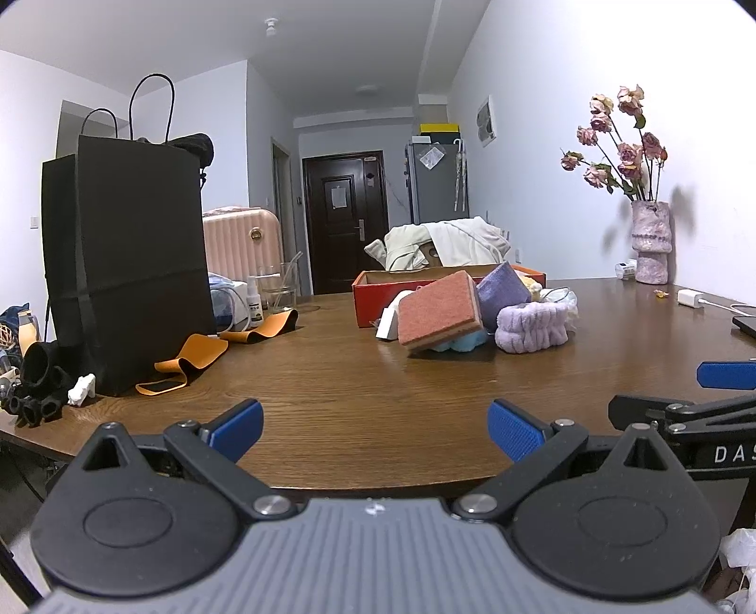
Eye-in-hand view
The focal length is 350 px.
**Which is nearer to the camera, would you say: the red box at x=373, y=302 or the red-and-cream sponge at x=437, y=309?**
red-and-cream sponge

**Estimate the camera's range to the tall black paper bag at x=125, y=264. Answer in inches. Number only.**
14.2

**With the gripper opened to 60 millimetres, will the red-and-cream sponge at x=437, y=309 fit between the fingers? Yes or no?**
no

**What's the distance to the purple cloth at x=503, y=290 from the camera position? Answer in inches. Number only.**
16.3

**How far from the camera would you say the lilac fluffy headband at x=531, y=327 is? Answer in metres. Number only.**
0.392

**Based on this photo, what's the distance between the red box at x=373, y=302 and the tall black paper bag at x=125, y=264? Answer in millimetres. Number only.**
378

